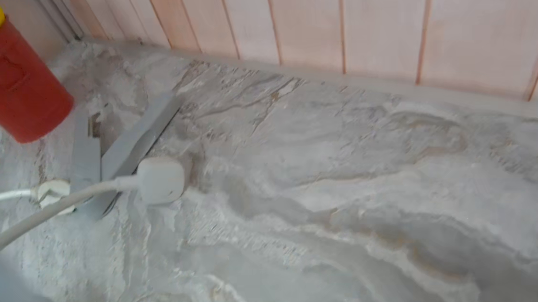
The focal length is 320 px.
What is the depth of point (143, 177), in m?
0.25
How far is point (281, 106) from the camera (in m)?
0.30
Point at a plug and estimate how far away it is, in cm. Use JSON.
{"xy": [159, 175], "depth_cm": 25.6}
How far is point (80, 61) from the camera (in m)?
0.53
